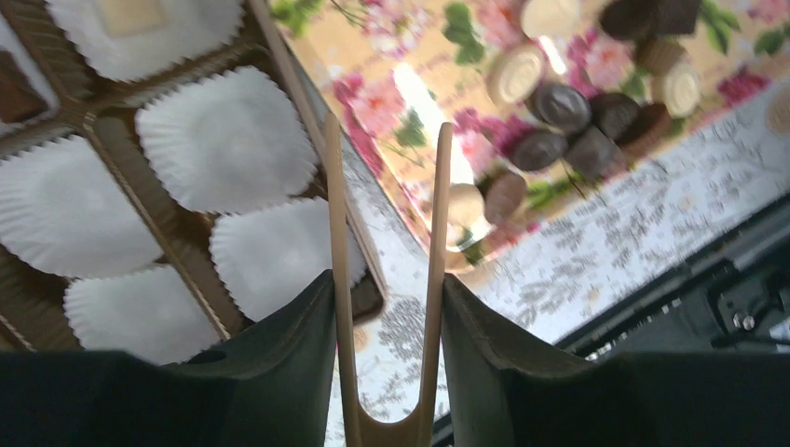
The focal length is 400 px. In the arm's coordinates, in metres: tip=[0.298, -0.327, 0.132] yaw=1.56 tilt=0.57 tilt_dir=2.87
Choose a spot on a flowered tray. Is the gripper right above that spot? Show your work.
Flowered tray: pixel (396, 56)
Where the gripper would land: (361, 197)
Error right in the picture ≈ 0.021 m
Error up in the picture ≈ 0.086 m
Picture right, in the arm's axes = (cos(yaw), sin(yaw)) = (cos(1.56), sin(1.56)) = (0.011, 1.000)
Picture up, in the arm's axes = (-sin(yaw), cos(yaw)) = (-1.000, 0.011)
Move = error right × picture right + error up × picture up = 0.021 × (0.011, 1.000) + 0.086 × (-1.000, 0.011) = (-0.086, 0.022) m
Goal = tip + move = (0.298, -0.327) + (-0.086, 0.022) = (0.212, -0.305) m
Distance to move = √((-0.086)² + 0.022²) = 0.089 m
Lined up (within 0.02 m)? 0.089 ≥ 0.02, so no
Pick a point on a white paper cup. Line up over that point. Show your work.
White paper cup: pixel (270, 242)
Where the gripper would land: (361, 197)
Error right in the picture ≈ -0.061 m
Error up in the picture ≈ -0.028 m
Picture right, in the arm's axes = (cos(yaw), sin(yaw)) = (cos(1.56), sin(1.56)) = (0.011, 1.000)
Picture up, in the arm's axes = (-sin(yaw), cos(yaw)) = (-1.000, 0.011)
Move = error right × picture right + error up × picture up = -0.061 × (0.011, 1.000) + (-0.028) × (-1.000, 0.011) = (0.027, -0.061) m
Goal = tip + move = (0.298, -0.327) + (0.027, -0.061) = (0.325, -0.388) m
Distance to move = √(0.027² + (-0.061)²) = 0.067 m
Lined up to begin with (within 0.02 m)? 0.067 ≥ 0.02, so no
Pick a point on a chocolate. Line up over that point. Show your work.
Chocolate: pixel (541, 148)
Where the gripper would land: (361, 197)
Error right in the picture ≈ 0.111 m
Error up in the picture ≈ 0.034 m
Picture right, in the arm's axes = (cos(yaw), sin(yaw)) = (cos(1.56), sin(1.56)) = (0.011, 1.000)
Picture up, in the arm's axes = (-sin(yaw), cos(yaw)) = (-1.000, 0.011)
Move = error right × picture right + error up × picture up = 0.111 × (0.011, 1.000) + 0.034 × (-1.000, 0.011) = (-0.033, 0.111) m
Goal = tip + move = (0.298, -0.327) + (-0.033, 0.111) = (0.265, -0.216) m
Distance to move = √((-0.033)² + 0.111²) = 0.116 m
Lined up to begin with (within 0.02 m)? 0.116 ≥ 0.02, so no
